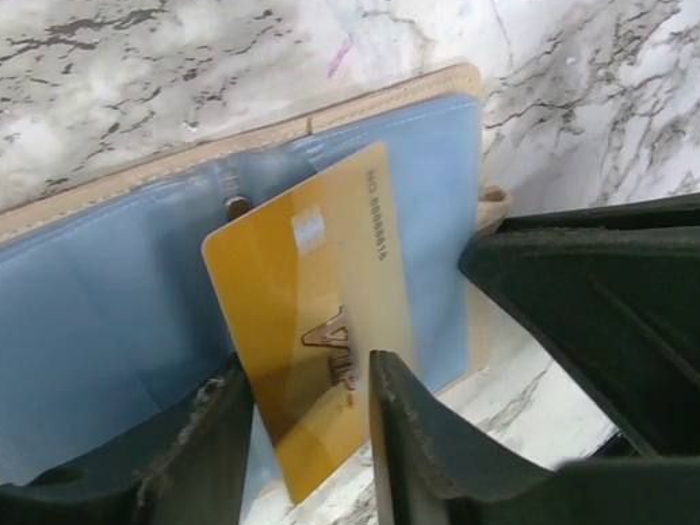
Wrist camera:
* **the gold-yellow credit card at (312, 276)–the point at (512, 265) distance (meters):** 0.059
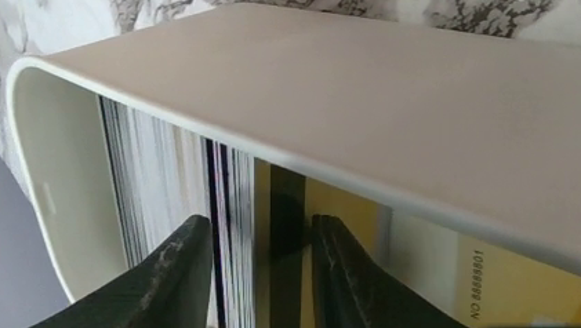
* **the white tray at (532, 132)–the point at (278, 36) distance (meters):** 0.078
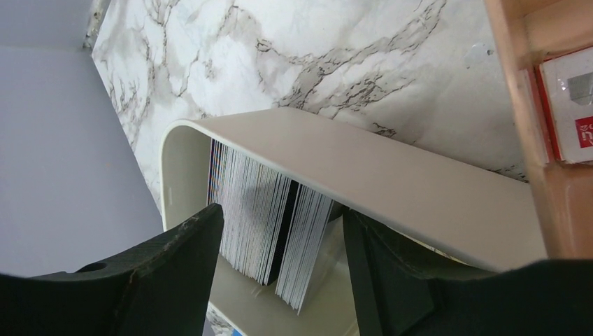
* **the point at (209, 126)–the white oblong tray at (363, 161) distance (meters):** 0.069
